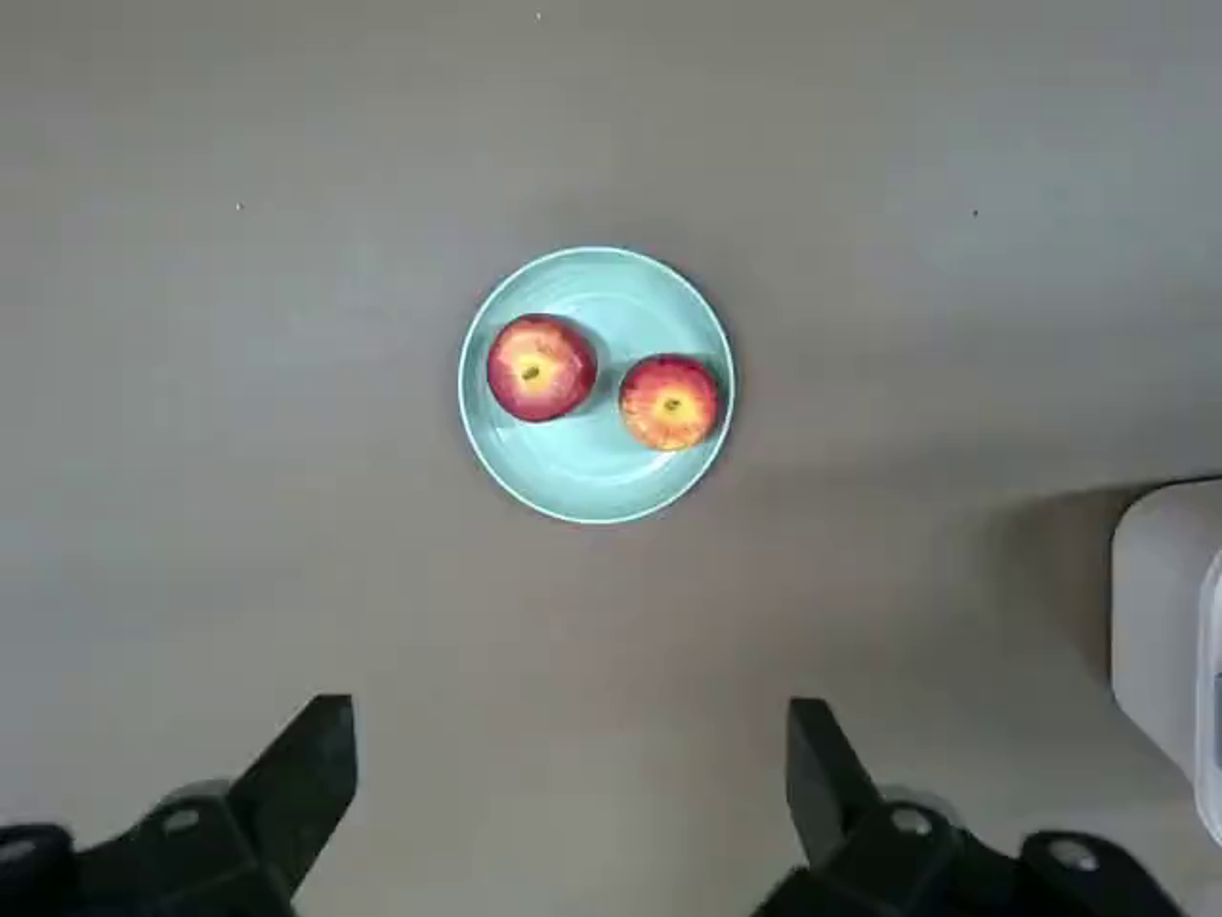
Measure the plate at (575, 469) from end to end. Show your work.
Real span ≈ 20.0 cm
Edge pixels: (596, 247), (596, 522)
Span in the image = 522 - 247 = 275 px
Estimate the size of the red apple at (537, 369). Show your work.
Real span ≈ 7.2 cm
Edge pixels: (501, 406), (577, 330)
Span in the image = √((577 - 501)² + (406 - 330)²) = 107 px
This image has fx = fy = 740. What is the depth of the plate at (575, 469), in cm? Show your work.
Depth = focal length · real span / span in the image = 740 · 20.0 / 275 = 53.8 cm
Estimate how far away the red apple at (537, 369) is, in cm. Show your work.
Depth = focal length · real span / span in the image = 740 · 7.2 / 107 = 49.8 cm
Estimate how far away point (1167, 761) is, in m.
0.59
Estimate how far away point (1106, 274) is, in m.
0.53
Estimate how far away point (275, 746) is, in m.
0.12
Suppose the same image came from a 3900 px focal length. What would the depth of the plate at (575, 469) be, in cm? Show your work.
Depth = focal length · real span / span in the image = 3900 · 20.0 / 275 = 283.6 cm
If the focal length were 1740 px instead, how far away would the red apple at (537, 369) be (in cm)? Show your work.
Depth = focal length · real span / span in the image = 1740 · 7.2 / 107 = 117.1 cm
